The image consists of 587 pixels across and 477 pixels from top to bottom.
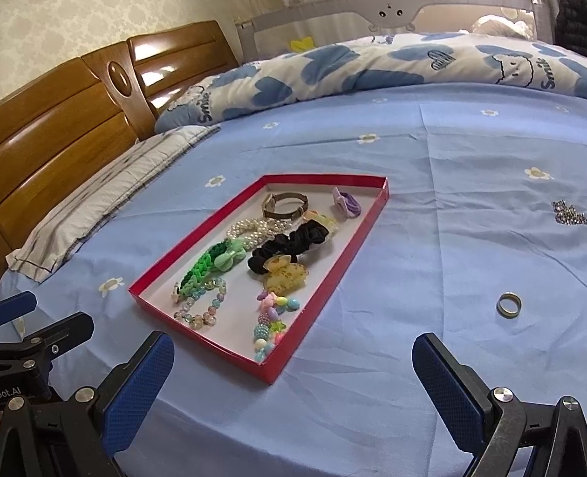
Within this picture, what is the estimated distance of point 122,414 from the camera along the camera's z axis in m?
0.06

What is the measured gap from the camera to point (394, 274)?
0.833ft

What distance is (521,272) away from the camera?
0.20 meters

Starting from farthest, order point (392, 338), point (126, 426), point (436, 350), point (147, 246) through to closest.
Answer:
point (147, 246)
point (392, 338)
point (436, 350)
point (126, 426)

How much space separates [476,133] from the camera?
0.45 meters

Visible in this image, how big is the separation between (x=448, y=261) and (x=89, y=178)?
45.44 inches

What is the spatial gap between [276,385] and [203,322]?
10.5cm

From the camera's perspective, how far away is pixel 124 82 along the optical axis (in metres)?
0.97

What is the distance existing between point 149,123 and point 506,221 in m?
1.33

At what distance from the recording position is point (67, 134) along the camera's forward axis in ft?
2.55

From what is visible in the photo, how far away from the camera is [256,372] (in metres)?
0.19

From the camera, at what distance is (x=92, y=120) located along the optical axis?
2.848ft

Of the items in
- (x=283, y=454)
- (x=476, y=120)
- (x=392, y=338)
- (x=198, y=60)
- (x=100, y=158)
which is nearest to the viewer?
(x=283, y=454)

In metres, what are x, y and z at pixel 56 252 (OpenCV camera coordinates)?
(-0.542, 0.024, 0.489)

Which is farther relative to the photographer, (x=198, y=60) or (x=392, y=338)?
(x=198, y=60)

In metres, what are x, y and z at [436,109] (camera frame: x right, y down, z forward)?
(0.349, -0.319, 0.589)

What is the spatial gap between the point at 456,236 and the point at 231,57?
185.3 cm

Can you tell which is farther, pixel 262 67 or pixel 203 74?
pixel 203 74

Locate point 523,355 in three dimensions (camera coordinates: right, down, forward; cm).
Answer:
(16.9, 8.3, 14.6)

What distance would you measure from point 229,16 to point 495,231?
2.12 metres

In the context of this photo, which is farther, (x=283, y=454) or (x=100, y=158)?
(x=100, y=158)

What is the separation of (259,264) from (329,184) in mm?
180

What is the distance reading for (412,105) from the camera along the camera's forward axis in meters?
0.65
